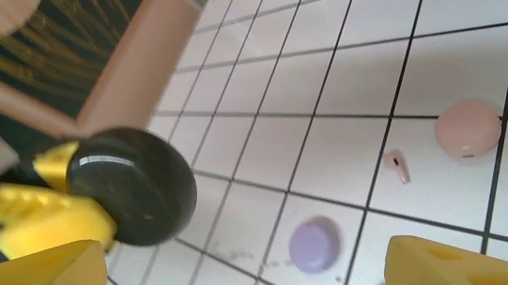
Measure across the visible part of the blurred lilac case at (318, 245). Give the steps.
Actual span: about 5.1 cm
Opposite edges: (288, 245), (340, 245)
Apparent span = 340 - 288 = 52 px
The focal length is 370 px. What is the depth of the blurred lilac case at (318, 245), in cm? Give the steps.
Distance = focal length * actual span / apparent span = 370 * 5.1 / 52 = 36.3 cm
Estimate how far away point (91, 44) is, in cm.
74.7
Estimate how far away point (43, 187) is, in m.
0.175
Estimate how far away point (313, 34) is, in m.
0.534
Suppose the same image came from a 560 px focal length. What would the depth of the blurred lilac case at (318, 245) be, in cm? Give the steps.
Distance = focal length * actual span / apparent span = 560 * 5.1 / 52 = 54.9 cm
